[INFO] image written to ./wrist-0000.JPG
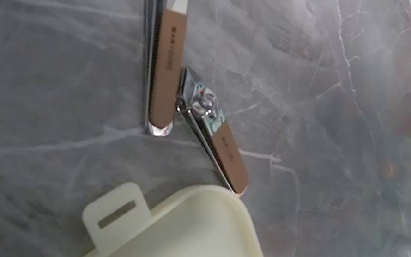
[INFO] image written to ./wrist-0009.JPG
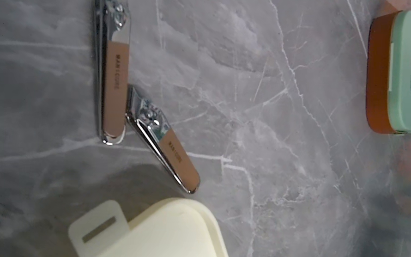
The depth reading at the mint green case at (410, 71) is 32.6 cm.
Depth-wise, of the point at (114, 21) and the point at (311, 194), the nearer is the point at (114, 21).
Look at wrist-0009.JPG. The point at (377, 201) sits 34.4 cm from the camera.
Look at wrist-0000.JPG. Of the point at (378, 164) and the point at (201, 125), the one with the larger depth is the point at (378, 164).
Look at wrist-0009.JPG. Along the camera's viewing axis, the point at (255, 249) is 20.0 cm out.
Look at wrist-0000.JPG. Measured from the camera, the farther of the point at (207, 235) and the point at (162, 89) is the point at (207, 235).
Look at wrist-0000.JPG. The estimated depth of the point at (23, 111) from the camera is 8.4 cm.
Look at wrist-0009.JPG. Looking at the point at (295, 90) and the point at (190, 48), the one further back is the point at (295, 90).
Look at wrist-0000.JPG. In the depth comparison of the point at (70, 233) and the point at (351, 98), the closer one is the point at (70, 233).
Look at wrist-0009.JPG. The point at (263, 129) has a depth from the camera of 20.8 cm.
